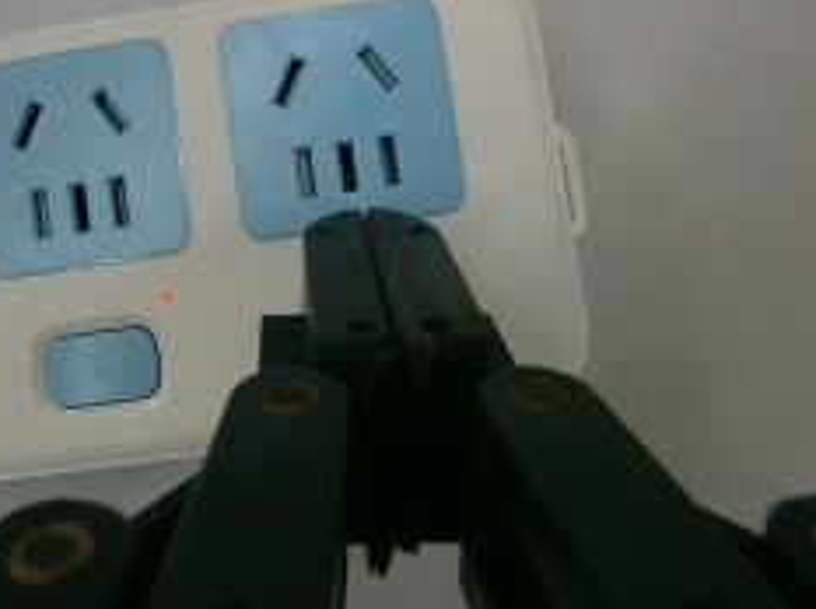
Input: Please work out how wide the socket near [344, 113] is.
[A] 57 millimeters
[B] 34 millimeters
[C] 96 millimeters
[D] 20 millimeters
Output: B
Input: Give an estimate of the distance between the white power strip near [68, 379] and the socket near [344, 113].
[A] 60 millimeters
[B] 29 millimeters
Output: A
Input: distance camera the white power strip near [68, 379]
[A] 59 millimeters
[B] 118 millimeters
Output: B
